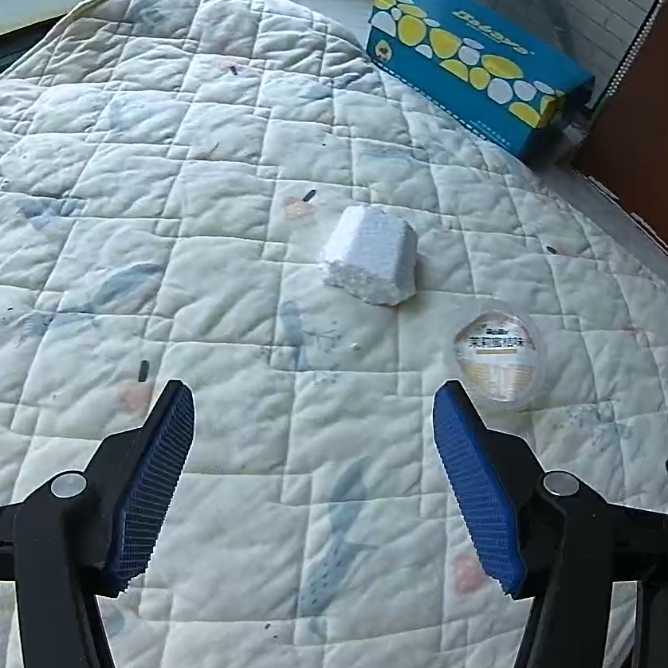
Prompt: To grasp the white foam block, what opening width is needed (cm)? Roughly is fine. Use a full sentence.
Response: Edge to edge, the white foam block spans 6 cm.

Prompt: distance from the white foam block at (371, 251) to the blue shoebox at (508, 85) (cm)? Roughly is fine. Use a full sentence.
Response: A string stretched from the white foam block at (371, 251) to the blue shoebox at (508, 85) would measure 24 cm.

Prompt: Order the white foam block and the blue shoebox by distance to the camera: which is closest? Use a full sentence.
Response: Depth-wise, of the white foam block and the blue shoebox, the nearer is the white foam block.

